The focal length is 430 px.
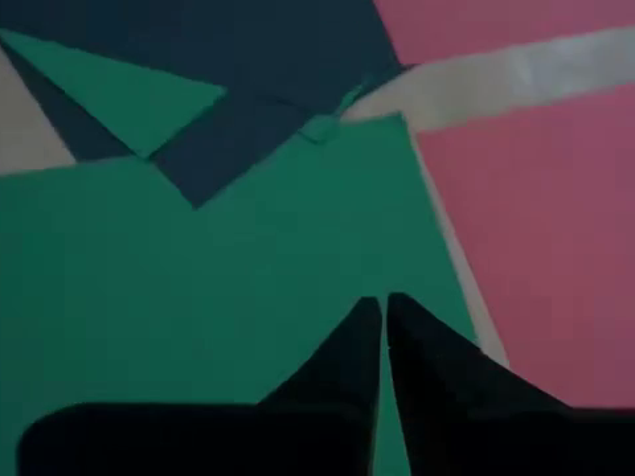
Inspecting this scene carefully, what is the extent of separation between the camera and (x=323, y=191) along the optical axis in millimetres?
276

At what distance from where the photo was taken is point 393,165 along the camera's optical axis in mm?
285

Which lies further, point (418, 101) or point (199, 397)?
point (418, 101)

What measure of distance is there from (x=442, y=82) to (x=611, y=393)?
235 millimetres

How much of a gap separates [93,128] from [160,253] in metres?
0.096

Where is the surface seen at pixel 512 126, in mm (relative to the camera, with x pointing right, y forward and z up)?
(142, 304, 81)

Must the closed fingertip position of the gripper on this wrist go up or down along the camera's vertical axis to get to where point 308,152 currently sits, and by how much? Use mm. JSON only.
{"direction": "up", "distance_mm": 75}

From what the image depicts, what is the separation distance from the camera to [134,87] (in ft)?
0.953

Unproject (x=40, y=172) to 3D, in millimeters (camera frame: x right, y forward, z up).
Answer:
(-167, 266, 40)

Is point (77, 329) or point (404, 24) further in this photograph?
point (404, 24)

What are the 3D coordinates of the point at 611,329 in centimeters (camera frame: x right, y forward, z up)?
(18.8, 26.1, -5.9)

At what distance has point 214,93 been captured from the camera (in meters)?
0.294

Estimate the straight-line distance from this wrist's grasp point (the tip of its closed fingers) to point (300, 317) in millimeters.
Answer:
146

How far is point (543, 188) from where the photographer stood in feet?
0.949

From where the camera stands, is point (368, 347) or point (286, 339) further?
point (286, 339)

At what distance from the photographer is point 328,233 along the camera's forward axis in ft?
0.877

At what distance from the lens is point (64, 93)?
0.286 m

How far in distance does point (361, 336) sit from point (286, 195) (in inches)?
7.97

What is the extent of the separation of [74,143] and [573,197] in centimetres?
33.3

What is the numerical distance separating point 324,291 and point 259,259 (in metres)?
0.043

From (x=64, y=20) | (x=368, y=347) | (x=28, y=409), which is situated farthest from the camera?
(x=64, y=20)

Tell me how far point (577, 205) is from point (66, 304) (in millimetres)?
328

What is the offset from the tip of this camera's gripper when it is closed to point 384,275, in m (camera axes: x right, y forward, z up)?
(0.025, 0.153, -0.004)

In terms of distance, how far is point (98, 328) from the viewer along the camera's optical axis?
0.240 m

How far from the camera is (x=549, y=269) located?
0.271 metres

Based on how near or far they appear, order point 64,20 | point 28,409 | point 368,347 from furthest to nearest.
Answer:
point 64,20
point 28,409
point 368,347

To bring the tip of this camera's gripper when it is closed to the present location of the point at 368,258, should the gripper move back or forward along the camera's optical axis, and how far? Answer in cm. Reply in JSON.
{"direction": "forward", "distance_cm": 15.5}
